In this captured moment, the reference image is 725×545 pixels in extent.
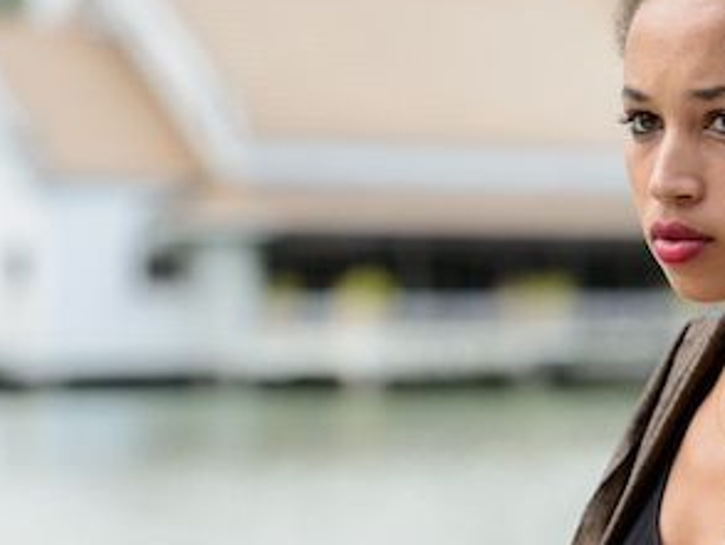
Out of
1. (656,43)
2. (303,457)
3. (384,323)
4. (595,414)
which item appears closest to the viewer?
(656,43)

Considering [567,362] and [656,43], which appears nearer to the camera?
[656,43]

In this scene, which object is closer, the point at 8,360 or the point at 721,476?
the point at 721,476

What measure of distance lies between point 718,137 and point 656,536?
335mm

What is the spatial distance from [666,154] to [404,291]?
30.6 metres

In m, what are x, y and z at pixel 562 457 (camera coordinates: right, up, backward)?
(1.64, -1.51, -20.44)

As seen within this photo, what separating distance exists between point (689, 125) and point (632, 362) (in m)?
30.4

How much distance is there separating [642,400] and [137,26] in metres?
31.8

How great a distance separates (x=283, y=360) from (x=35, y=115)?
441cm

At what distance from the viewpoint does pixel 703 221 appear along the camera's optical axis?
6.07ft

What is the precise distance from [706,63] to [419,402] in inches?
1056

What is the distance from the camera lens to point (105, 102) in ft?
107

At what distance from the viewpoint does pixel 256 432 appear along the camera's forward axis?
23.5 meters

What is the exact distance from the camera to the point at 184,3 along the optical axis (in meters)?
33.0

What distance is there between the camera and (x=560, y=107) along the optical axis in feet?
111

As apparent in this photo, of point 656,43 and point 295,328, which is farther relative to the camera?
point 295,328

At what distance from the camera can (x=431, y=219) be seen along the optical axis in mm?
31754

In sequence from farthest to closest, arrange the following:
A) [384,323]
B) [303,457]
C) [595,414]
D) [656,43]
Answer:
[384,323] > [595,414] > [303,457] > [656,43]

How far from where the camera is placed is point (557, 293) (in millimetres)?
32555

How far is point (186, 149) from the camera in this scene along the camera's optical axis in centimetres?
3237

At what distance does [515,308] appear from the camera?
32213 mm

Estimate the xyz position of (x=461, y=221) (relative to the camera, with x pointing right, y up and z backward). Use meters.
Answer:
(1.26, 0.65, -31.94)

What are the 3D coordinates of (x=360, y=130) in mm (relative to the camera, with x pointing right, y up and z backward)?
(-32, 1815, -31913)
